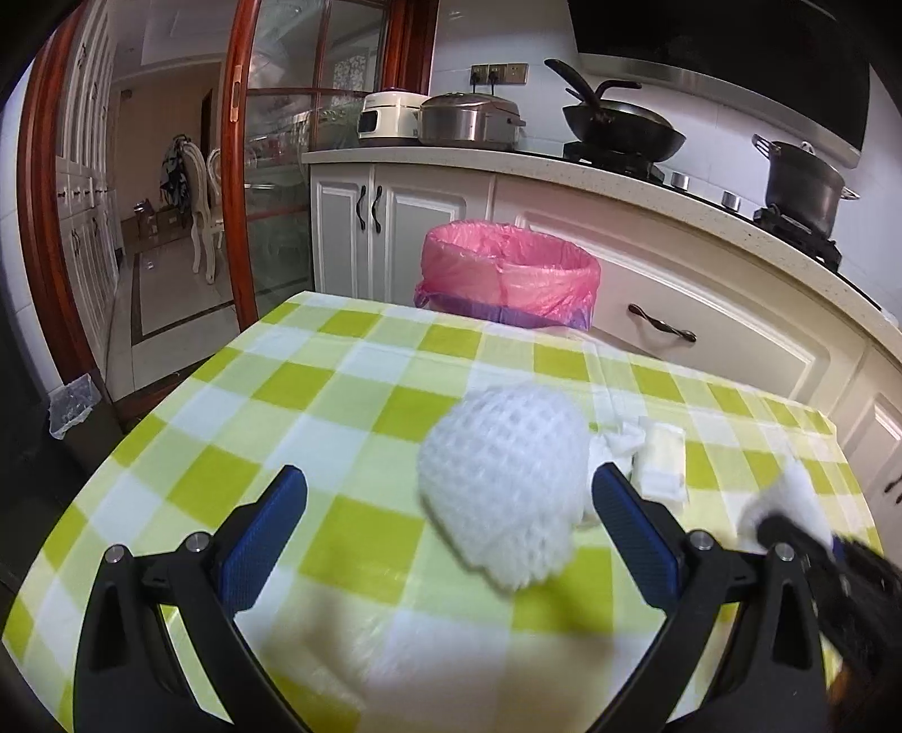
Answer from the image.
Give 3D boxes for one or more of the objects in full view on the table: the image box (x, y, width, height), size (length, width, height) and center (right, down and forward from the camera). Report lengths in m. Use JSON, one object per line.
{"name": "crumpled white tissue", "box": [418, 384, 172, 206], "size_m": [0.073, 0.071, 0.084], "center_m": [0.020, 0.064, 0.150]}

